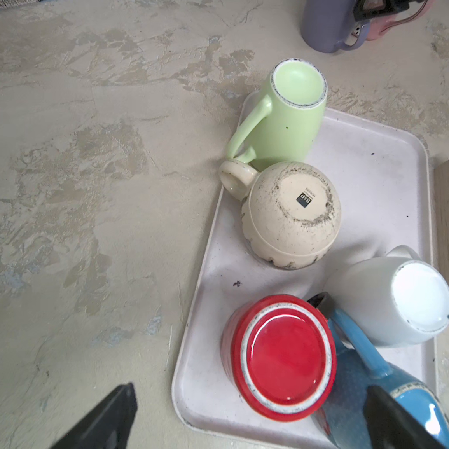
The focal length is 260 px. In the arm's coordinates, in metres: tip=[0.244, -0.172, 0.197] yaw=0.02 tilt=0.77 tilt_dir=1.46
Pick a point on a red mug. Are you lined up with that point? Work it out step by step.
Red mug: at (281, 355)
Going straight down, the gripper lands at: (230, 342)
Gap right in the image ≈ 0.038 m
Gap up in the image ≈ -0.009 m
Image right, in the arm's axes = (cos(yaw), sin(yaw)) = (cos(0.02), sin(0.02)) = (1.000, 0.020)
Image up, in the arm's axes = (-sin(yaw), cos(yaw)) = (-0.020, 1.000)
Move = gap right × image right + gap up × image up = 0.038 × (1.000, 0.020) + (-0.009) × (-0.020, 1.000) = (0.038, -0.008) m
Goal = tip + move = (0.244, -0.172) + (0.038, -0.008) = (0.282, -0.180) m
Length of the move = √(0.038² + (-0.008)²) = 0.039 m
Lined up (within 0.02 m)? 0.039 ≥ 0.02, so no
